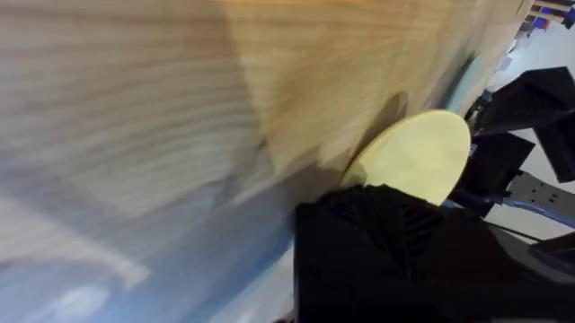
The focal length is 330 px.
Question: How far away does the plate at pixel 418,157 sit from the point where this was shot?
a) 207 mm
b) 340 mm
Answer: a

Question: Next: depth of the spot at 434,147 minus depth of the spot at 48,279.
a) 145 mm
b) 84 mm
c) 249 mm
Answer: a

Question: The spot at 507,36 and the spot at 103,234: which is further from the camera?
a) the spot at 103,234
b) the spot at 507,36
Answer: b

Question: Which of the spot at 146,191 and the spot at 429,178 is at the greater distance from the camera?
a) the spot at 429,178
b) the spot at 146,191
Answer: a

Question: The spot at 189,222: less than 70 mm from camera?
a) No
b) Yes
Answer: a

Question: what's the real distance the spot at 103,234 to the plate at pixel 418,157
a) 110 mm
b) 186 mm
Answer: b

